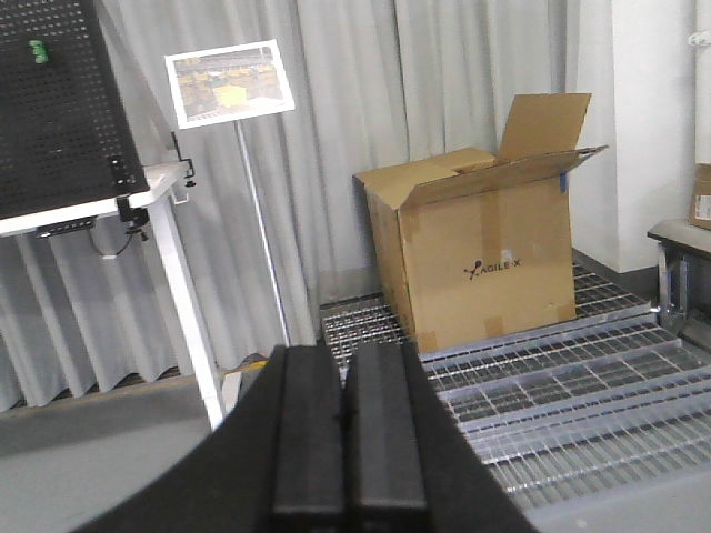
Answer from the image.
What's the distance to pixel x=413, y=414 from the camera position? 0.09 meters
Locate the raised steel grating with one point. x=578, y=376
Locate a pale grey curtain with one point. x=366, y=110
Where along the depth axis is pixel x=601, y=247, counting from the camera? 2.20 meters
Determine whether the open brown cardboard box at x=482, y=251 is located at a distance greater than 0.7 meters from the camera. yes
